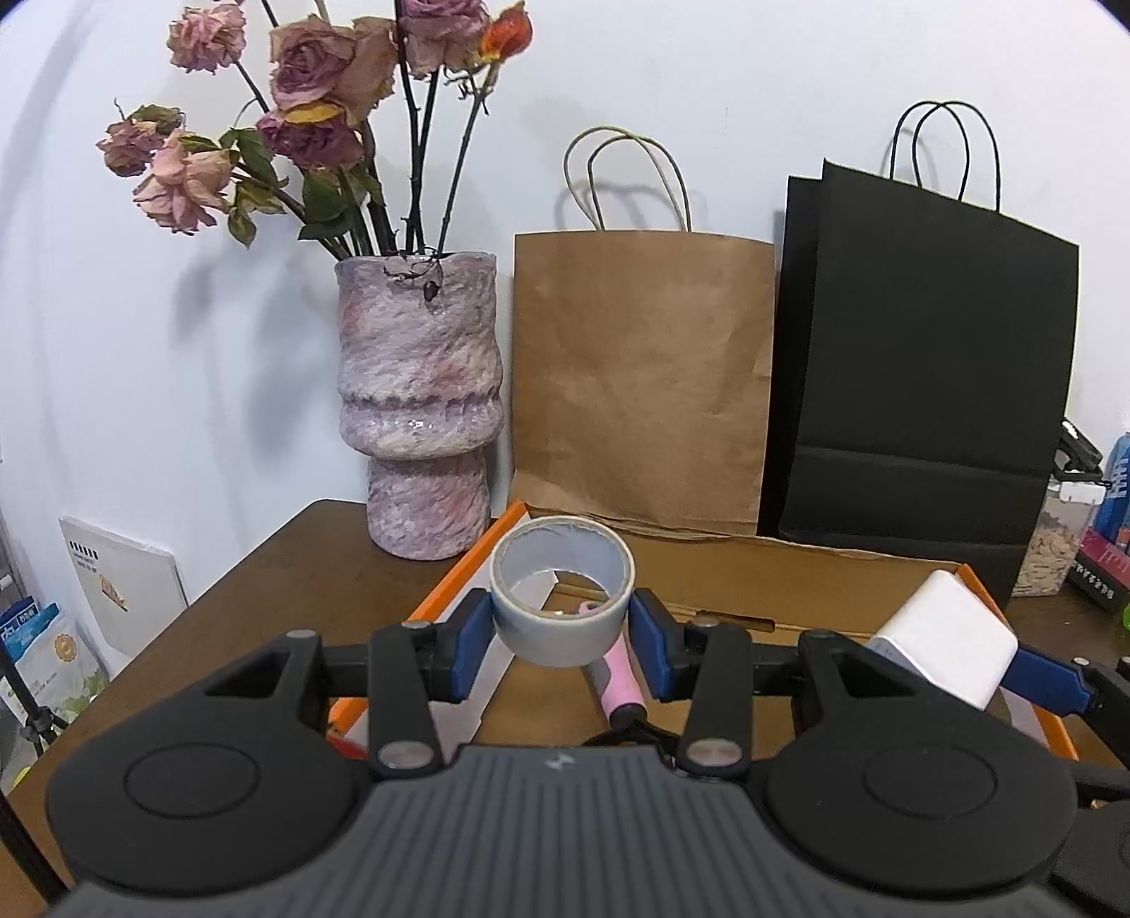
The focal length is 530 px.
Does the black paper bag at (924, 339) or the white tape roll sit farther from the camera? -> The black paper bag
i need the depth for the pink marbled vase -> 34.0 cm
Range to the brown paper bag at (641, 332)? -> 36.9 cm
